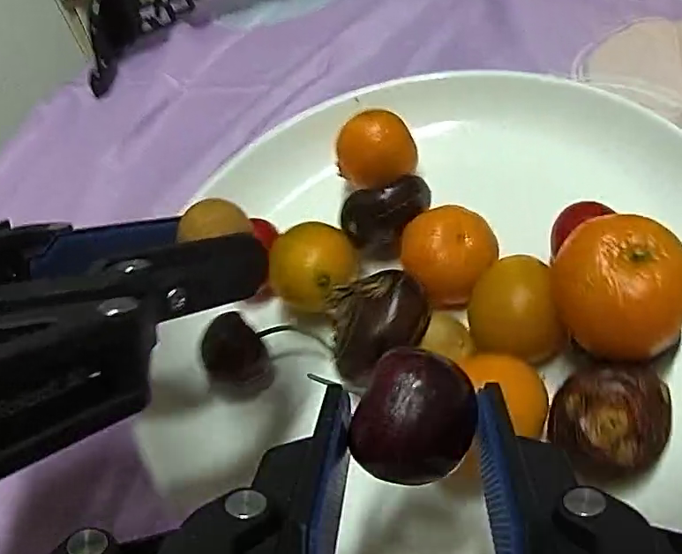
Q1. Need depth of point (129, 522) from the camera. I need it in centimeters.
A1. Around 19.4 centimeters.

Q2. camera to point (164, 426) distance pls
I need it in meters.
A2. Around 0.186 meters.

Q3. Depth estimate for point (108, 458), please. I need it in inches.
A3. Around 8.5 inches.

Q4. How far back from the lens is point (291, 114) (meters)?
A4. Around 0.341 meters.

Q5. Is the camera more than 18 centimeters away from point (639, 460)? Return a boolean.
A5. False

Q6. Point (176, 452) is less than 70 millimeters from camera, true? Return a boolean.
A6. False

